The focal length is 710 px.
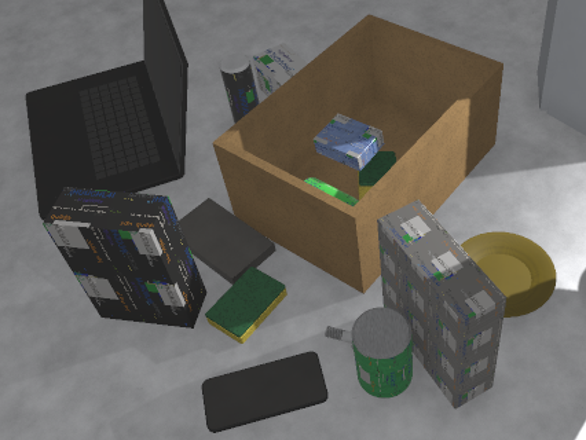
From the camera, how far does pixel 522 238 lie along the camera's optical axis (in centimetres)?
103.7

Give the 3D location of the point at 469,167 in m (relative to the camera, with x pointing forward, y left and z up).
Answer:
(1.148, -0.291, 0.087)

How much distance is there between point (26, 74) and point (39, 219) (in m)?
0.426

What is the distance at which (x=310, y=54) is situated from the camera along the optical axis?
56.41 inches

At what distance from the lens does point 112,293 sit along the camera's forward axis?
1009 mm

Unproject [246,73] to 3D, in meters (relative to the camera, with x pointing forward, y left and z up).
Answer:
(1.219, 0.077, 0.249)

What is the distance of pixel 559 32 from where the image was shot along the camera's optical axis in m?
1.107

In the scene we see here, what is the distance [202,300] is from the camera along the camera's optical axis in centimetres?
106.0

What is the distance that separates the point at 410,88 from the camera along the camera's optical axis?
4.037ft

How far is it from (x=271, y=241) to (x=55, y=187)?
0.413m

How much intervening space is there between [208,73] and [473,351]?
0.857 m

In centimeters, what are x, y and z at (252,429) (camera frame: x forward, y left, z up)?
(91.9, 5.1, -27.0)

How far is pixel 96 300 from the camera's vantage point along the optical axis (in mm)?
1034

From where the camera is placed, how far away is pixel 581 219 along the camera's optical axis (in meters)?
1.064

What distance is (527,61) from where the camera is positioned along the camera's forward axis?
4.367ft
